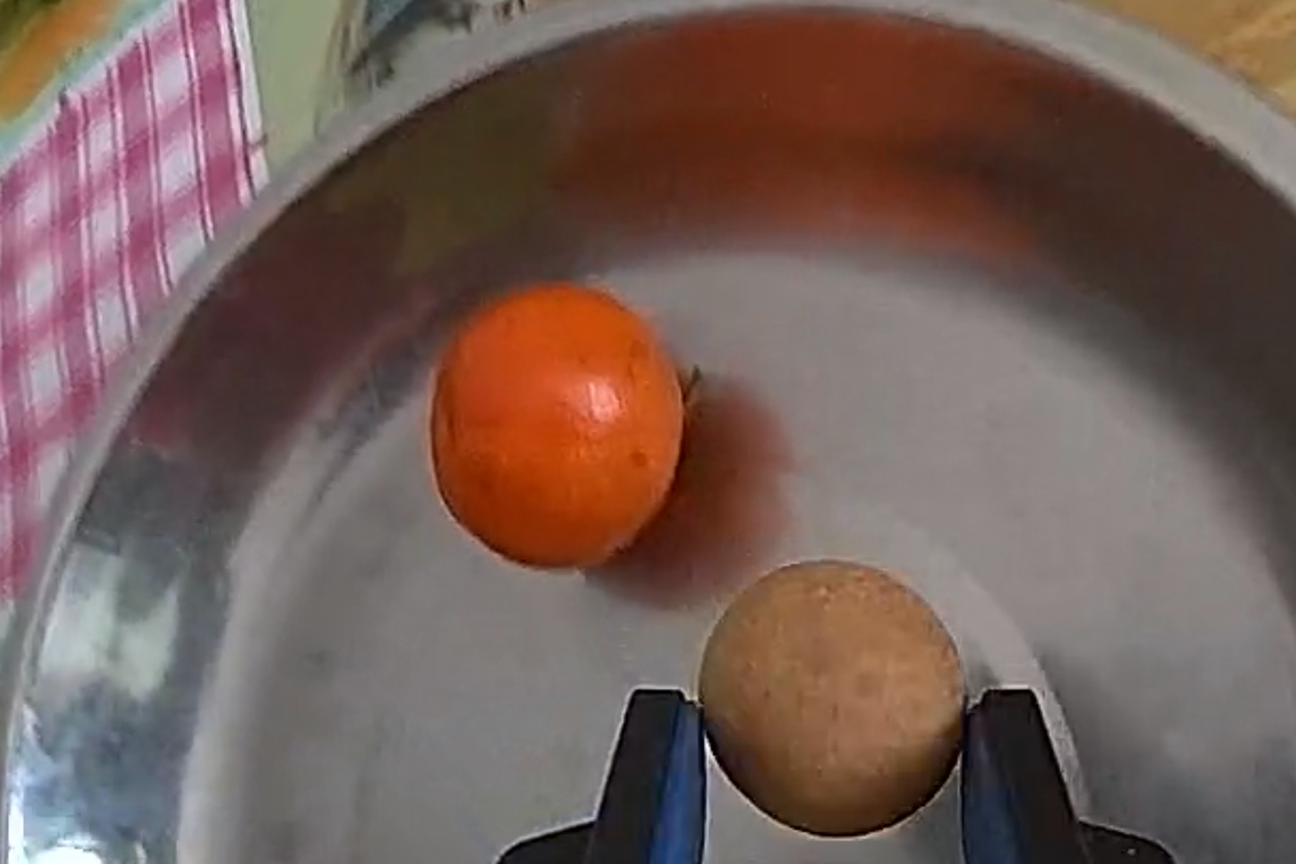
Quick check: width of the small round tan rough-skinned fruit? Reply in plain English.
The small round tan rough-skinned fruit measures 2.5cm across.

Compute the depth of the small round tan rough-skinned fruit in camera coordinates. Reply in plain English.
Looking through the camera, the small round tan rough-skinned fruit is about 11.6cm away.

